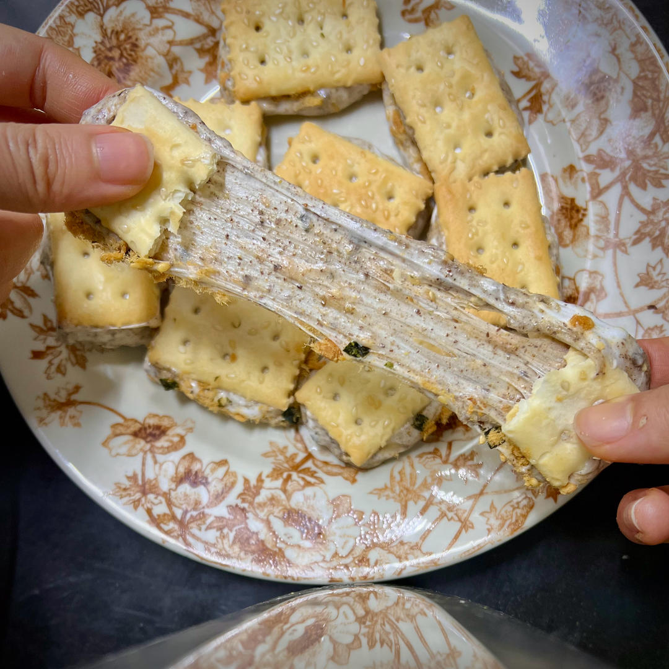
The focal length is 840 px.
Question: Camera distance of the saltine cracker at pixel <453, 102>? In m, please. Answer in a sentence.
Answer: The camera is 0.284 meters from the saltine cracker at pixel <453, 102>.

Question: The saltine cracker at pixel <453, 102>: how long? In m, please. Tell me briefly.
Answer: 0.052 meters, roughly.

Question: Give me the width of the saltine cracker at pixel <453, 102>, please. In m, please. Tell me briefly.
Answer: 0.034 meters wide.

